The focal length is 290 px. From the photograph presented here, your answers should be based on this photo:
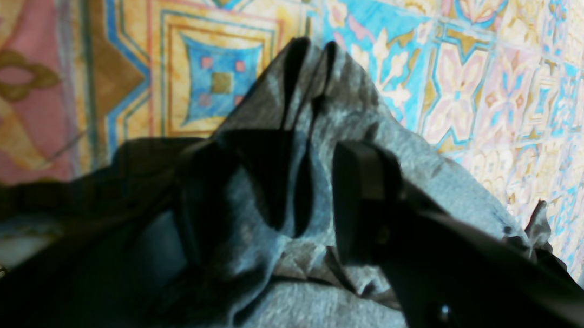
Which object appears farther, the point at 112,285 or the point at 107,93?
the point at 107,93

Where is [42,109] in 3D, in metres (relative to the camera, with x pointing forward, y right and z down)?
(0.085, -0.073, -0.016)

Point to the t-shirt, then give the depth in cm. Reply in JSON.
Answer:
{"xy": [313, 315], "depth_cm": 13.3}

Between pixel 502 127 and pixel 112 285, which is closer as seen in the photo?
pixel 112 285

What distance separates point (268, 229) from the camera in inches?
4.54

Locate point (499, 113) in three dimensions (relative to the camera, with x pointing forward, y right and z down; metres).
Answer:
(0.268, 0.185, -0.045)

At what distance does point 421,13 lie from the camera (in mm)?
177

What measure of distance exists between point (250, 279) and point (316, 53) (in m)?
0.10

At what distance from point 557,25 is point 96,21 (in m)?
0.41

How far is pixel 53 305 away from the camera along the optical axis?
4.9 cm

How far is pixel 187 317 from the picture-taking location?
0.325 feet

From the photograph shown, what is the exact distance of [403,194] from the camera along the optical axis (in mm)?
80

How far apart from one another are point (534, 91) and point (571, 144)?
204 millimetres

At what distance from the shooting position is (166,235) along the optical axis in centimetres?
7.8

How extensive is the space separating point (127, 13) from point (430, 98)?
17.9cm

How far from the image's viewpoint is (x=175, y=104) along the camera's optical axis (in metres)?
0.11

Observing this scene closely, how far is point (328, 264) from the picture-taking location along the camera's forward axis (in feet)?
0.47
